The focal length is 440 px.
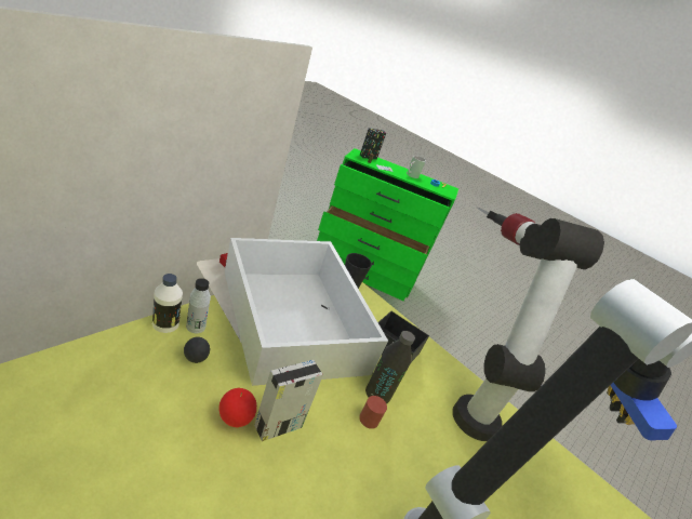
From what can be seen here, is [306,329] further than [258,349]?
Yes

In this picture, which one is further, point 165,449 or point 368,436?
point 368,436

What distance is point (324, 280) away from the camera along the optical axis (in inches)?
51.86

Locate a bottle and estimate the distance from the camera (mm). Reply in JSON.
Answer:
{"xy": [167, 305], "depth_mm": 948}

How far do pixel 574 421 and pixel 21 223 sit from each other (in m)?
2.447

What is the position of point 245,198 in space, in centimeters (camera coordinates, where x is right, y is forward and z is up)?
(-34.6, 149.5, 21.0)

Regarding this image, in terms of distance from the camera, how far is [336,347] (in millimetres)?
973

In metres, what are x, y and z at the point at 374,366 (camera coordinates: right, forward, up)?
(0.066, 1.068, -0.256)

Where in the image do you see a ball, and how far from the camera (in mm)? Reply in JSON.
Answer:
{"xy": [197, 349], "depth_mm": 921}

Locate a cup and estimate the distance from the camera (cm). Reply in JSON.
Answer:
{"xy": [356, 271], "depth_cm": 129.0}

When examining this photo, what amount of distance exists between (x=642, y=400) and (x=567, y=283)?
0.236 m

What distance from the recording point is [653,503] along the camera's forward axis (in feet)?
6.563

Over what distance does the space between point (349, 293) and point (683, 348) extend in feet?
2.268

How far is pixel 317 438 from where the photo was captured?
0.897m

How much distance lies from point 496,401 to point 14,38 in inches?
48.24

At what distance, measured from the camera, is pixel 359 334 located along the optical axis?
3.683 ft

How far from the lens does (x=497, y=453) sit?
2.121ft

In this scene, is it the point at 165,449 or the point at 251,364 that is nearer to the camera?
the point at 165,449

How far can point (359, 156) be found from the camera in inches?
98.36

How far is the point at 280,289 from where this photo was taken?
4.093 feet
